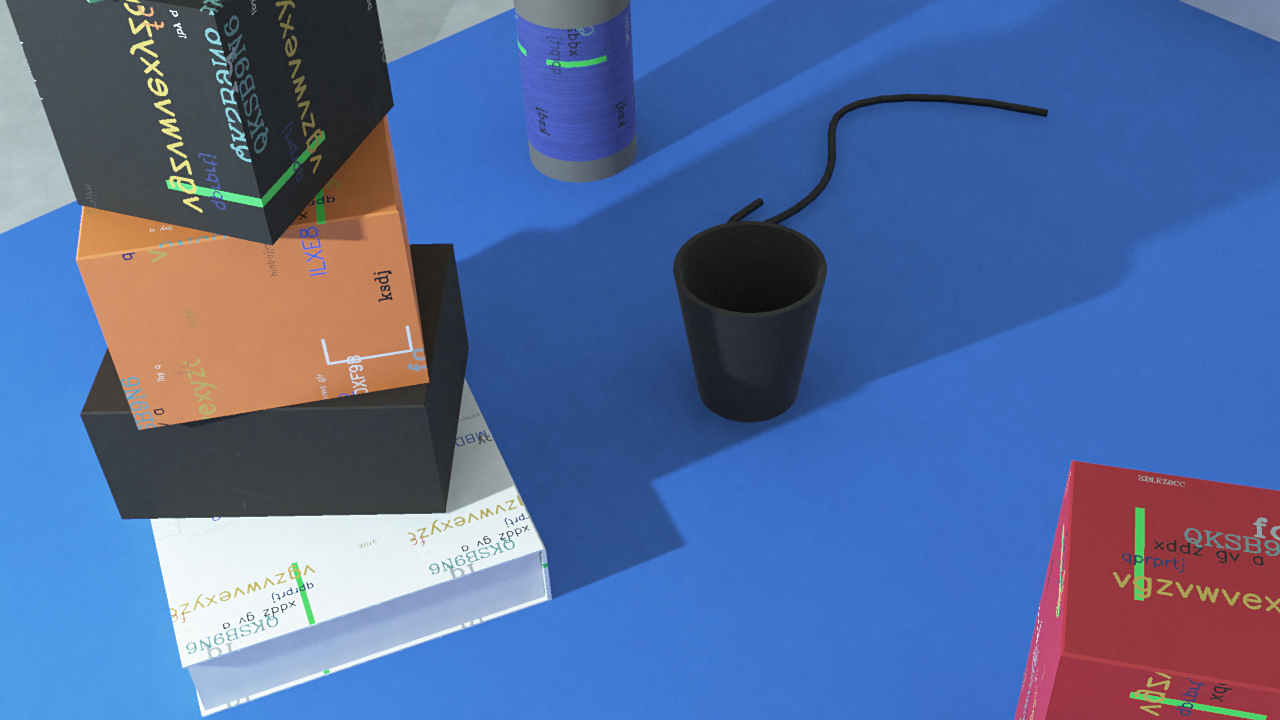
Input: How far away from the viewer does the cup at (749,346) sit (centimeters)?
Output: 69.4 centimeters
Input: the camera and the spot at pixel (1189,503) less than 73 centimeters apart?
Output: yes
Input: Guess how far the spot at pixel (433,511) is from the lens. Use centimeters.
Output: 65.3 centimeters
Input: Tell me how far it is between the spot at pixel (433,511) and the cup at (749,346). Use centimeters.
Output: 16.2 centimeters
